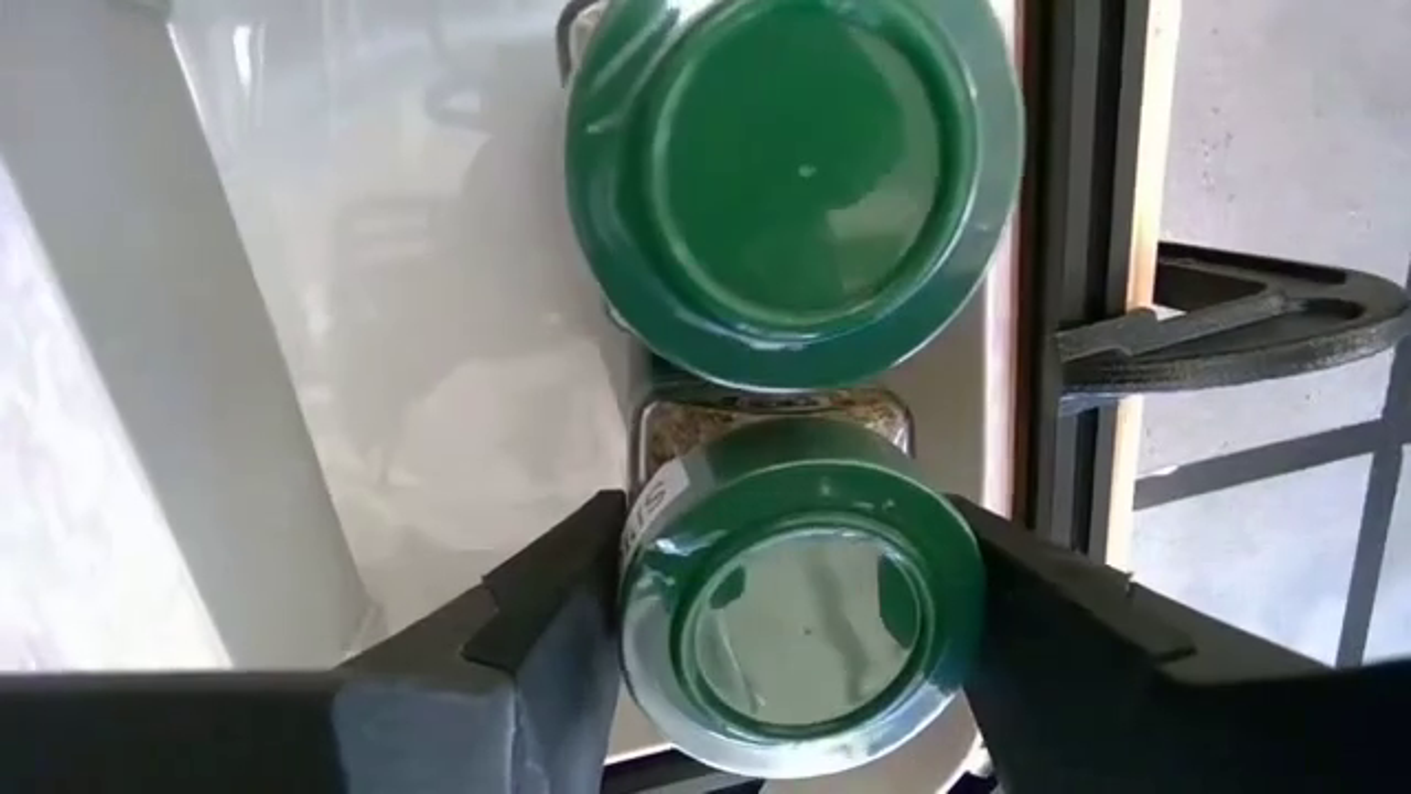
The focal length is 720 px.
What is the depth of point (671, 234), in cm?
7.3
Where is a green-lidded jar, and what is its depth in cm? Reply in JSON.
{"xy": [799, 601], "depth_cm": 8.3}
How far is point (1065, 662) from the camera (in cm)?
7.0
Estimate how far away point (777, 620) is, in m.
0.083
